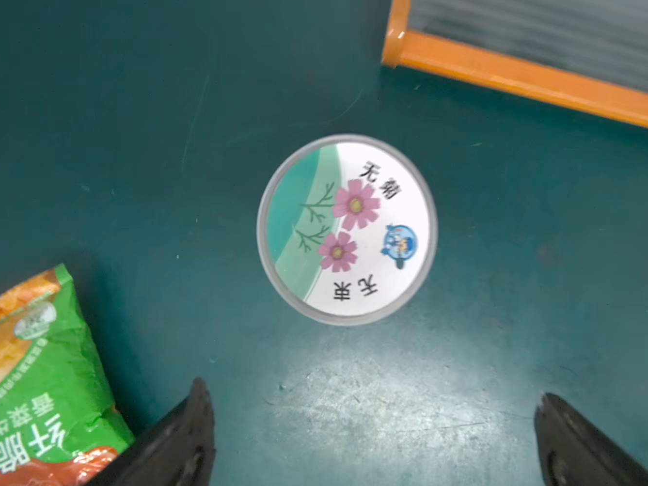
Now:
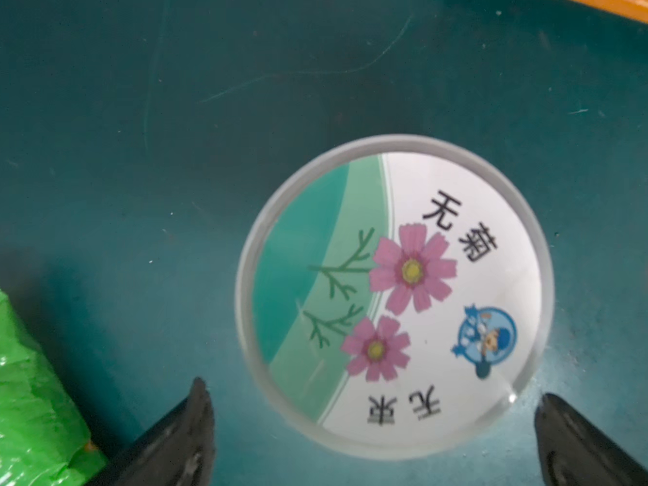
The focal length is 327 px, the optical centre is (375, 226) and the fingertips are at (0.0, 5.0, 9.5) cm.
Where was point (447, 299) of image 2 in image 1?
[376, 221]
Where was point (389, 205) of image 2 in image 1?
[341, 170]
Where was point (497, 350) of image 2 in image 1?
[407, 251]
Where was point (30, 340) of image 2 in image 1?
[82, 316]
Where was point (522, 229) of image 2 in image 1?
[414, 181]
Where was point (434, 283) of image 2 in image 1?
[368, 212]
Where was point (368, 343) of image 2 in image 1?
[333, 248]
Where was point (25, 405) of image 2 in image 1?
[76, 361]
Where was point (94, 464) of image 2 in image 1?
[119, 422]
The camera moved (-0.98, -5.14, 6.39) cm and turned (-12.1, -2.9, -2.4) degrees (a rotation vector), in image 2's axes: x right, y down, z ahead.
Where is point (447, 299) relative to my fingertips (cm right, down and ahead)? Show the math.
In image 1: (376, 221)
Lens distortion: small
Corrected for the turn = (376, 221) rotated by (12.1, 2.9, 2.4) degrees = (395, 151)
Parallax in y = 151 - 299 = -148 px
Pixels from centre = 151 - 226 = -75 px
Depth = (focal length * move down - pixels from centre * move ahead) / parallax = (327 * (-5.14) - (-75) * 6.39) / (-148) = (-1680.78 - (-479.25)) / (-148) = -1201.53 / (-148) = 8.1 cm
Right of the camera = (x - centre x) * depth / focal length = (447 - 375) * 8.1 / 327 = 1.8 cm
Down from the camera = (y - centre y) * depth / focal length = (299 - 226) * 8.1 / 327 = 1.8 cm
From the fingertips = (right, down, depth) - fingertips = (1.8, 1.8, 8.1) - (0.0, 5.0, 9.5) = (1.8, -3.2, -1.4) cm
Would the fingertips close on that exact spot? no
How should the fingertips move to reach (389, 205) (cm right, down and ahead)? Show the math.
In image 1: (341, 170)
Lens distortion: small
Corrected for the turn = (341, 170) rotated by (12.1, 2.9, 2.4) degrees = (360, 94)
Parallax in y = 94 - 205 = -111 px
Pixels from centre = 94 - 226 = -132 px
Depth = (focal length * move down - pixels from centre * move ahead) / parallax = (327 * (-5.14) - (-132) * 6.39) / (-111) = (-1680.78 - (-843.48)) / (-111) = -837.3 / (-111) = 7.5 cm
Right of the camera = (x - centre x) * depth / focal length = (389 - 375) * 7.5 / 327 = 0.3 cm
Down from the camera = (y - centre y) * depth / focal length = (205 - 226) * 7.5 / 327 = -0.5 cm
From the fingertips = (right, down, depth) - fingertips = (0.3, -0.5, 7.5) - (0.0, 5.0, 9.5) = (0.3, -5.5, -2.0) cm
Would the fingertips close on that exact spot? no
